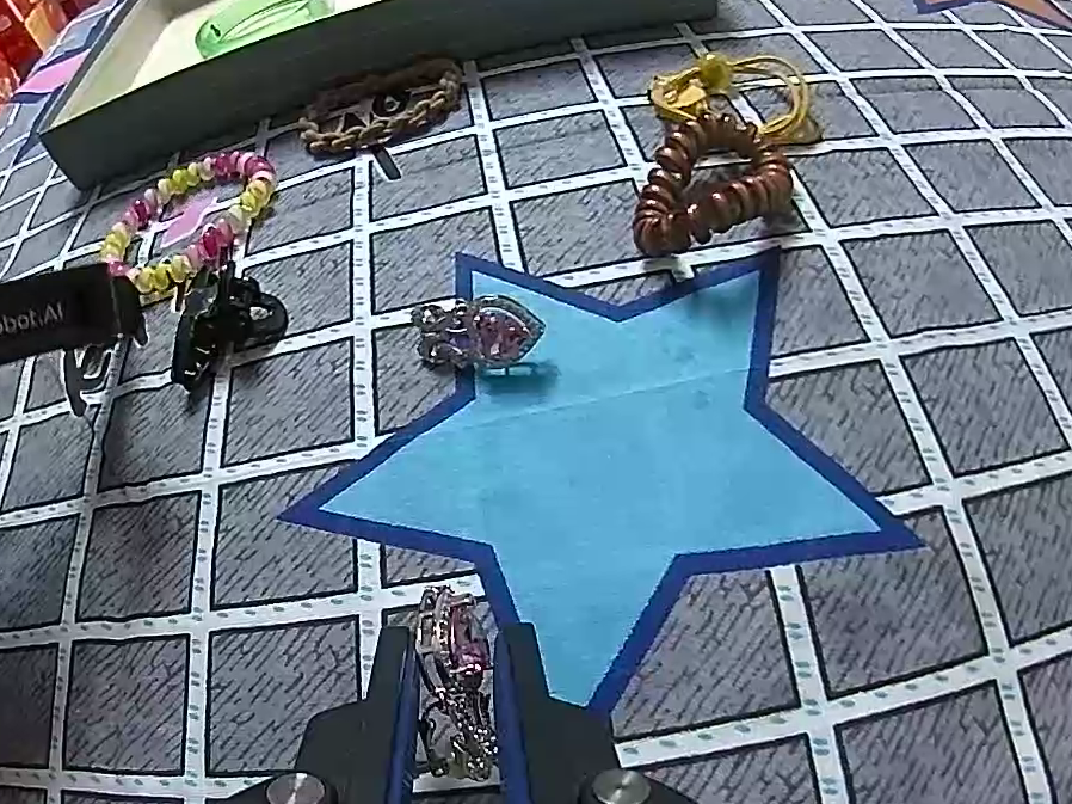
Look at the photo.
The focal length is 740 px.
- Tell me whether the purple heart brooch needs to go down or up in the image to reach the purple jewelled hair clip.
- down
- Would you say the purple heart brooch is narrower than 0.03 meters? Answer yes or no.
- yes
